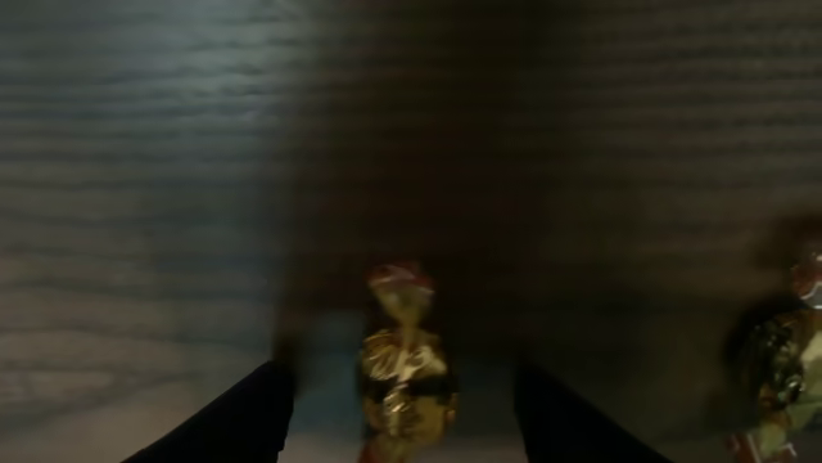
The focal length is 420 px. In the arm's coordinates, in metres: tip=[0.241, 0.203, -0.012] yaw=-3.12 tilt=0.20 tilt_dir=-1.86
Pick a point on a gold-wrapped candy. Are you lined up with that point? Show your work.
Gold-wrapped candy: at (407, 377)
Spot straight below the gripper: (413, 360)
Gap right in the image ≈ -0.001 m
Gap up in the image ≈ 0.008 m, ignoring height (the point only appears below the landing spot because of the viewpoint)
Image right, in the arm's axes = (cos(yaw), sin(yaw)) = (cos(-3.12), sin(-3.12)) = (-1.000, -0.022)
Image up, in the arm's axes = (-sin(yaw), cos(yaw)) = (0.022, -1.000)
Move = gap right · image right + gap up · image up = -0.001 · (-1.000, -0.022) + 0.008 · (0.022, -1.000) = (0.001, -0.008) m
Target = tip + move = (0.241, 0.203) + (0.001, -0.008) = (0.242, 0.195) m
Distance to move = √(0.001² + (-0.008)²) = 0.008 m
Lined up (within 0.02 m)? 0.008 < 0.02, so yes
